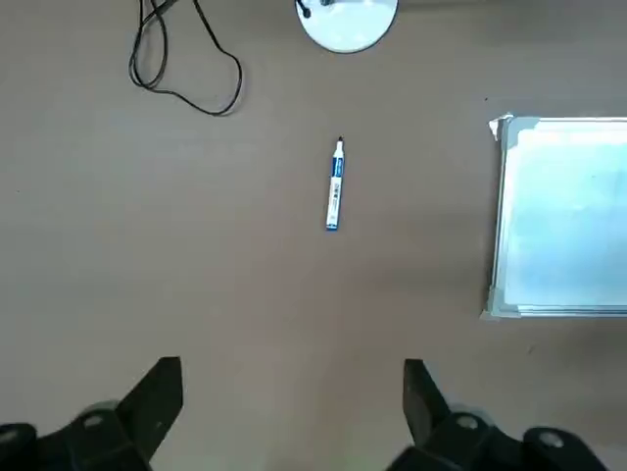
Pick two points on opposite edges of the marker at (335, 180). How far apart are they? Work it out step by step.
Physical size ≈ 13.8 cm
Opposite edges: (331, 230), (340, 136)
Size in the image = √((340 - 331)² + (230 - 136)²) = 94 px
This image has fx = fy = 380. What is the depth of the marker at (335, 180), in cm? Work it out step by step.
Distance from the camera = focal length × physical size / size in the image = 380 × 13.8 / 94 = 55.8 cm
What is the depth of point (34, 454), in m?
0.092
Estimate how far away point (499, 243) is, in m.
0.565
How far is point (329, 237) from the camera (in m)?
0.579
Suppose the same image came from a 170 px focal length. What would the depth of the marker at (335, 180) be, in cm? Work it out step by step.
Distance from the camera = focal length × physical size / size in the image = 170 × 13.8 / 94 = 25.0 cm
